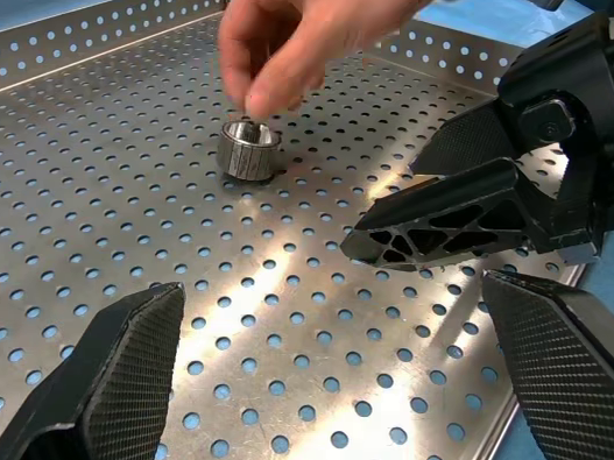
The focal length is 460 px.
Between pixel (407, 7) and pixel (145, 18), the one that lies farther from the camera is pixel (145, 18).
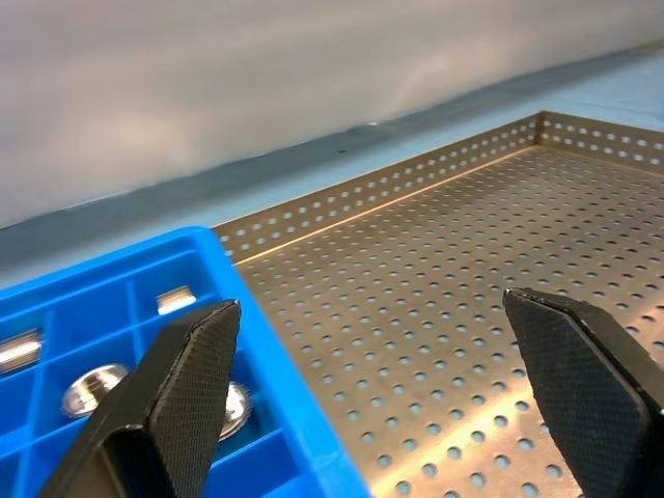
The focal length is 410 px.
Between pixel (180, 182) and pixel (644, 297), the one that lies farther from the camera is pixel (180, 182).
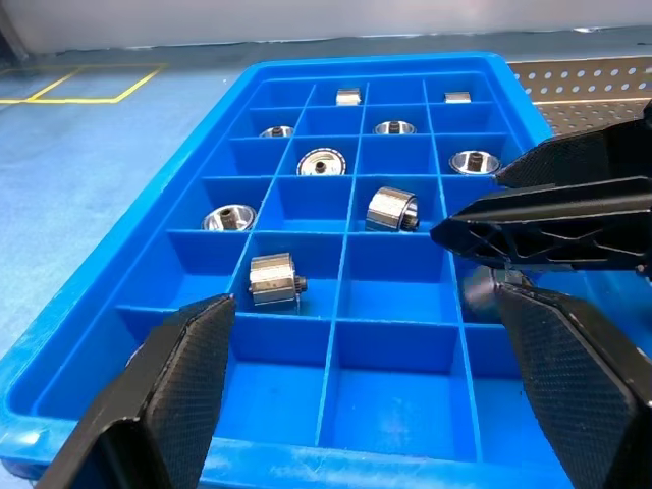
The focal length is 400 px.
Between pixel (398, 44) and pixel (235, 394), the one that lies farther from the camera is pixel (398, 44).
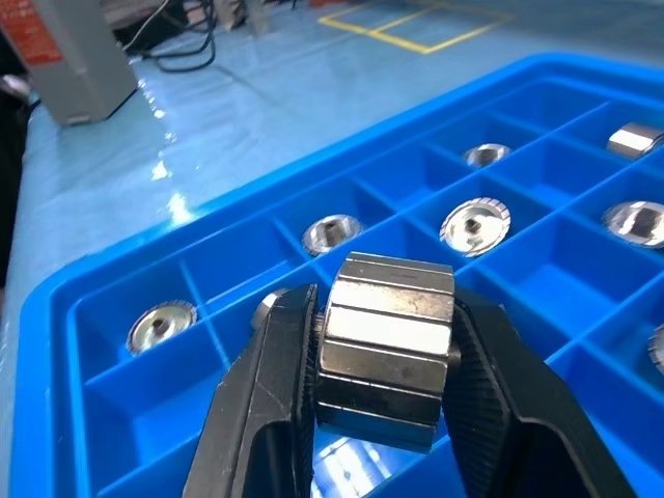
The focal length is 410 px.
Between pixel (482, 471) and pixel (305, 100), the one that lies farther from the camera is pixel (305, 100).
